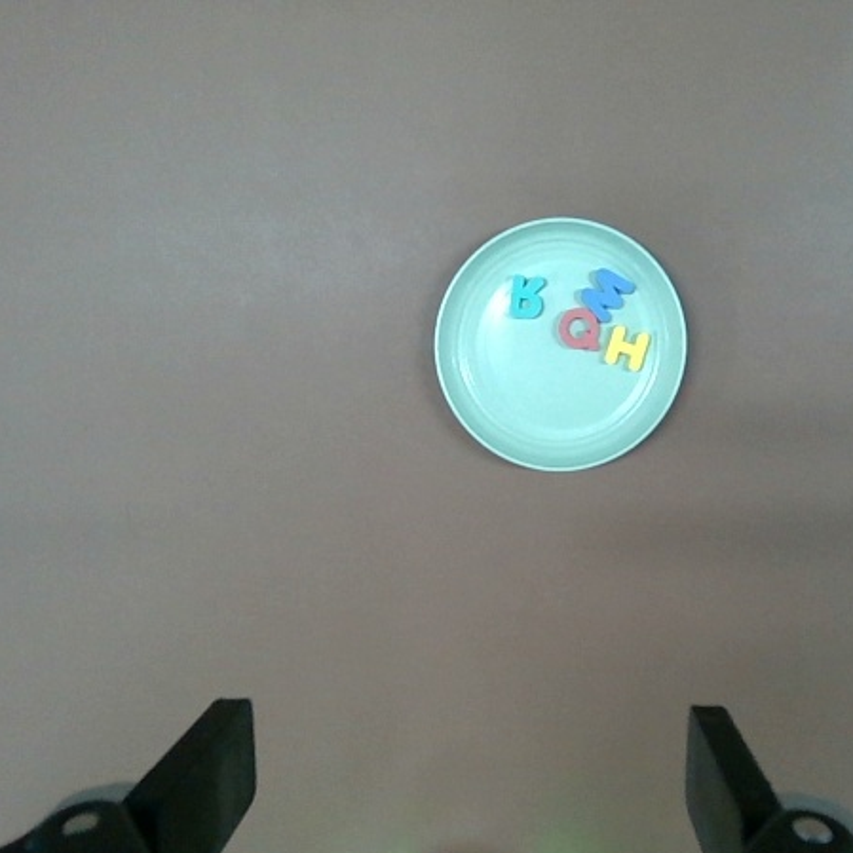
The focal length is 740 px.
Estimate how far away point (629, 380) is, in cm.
60.8
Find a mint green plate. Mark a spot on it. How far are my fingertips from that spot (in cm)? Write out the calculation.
Where the fingertips would meet: pixel (472, 742), depth ≈ 16.4 cm
Mint green plate: pixel (561, 411), depth ≈ 61.5 cm
Ahead = object depth − fingertip depth = 61.5 − 16.4 = 45.1 cm
Right of the fingertips ≈ 4.6 cm
Down from the fingertips ≈ -10.6 cm
Distance = √(ahead² + right² + down²) = √(45.1² + 4.6² + (-10.6)²) = 46.6 cm
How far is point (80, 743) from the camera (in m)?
0.695
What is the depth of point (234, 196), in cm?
59.4
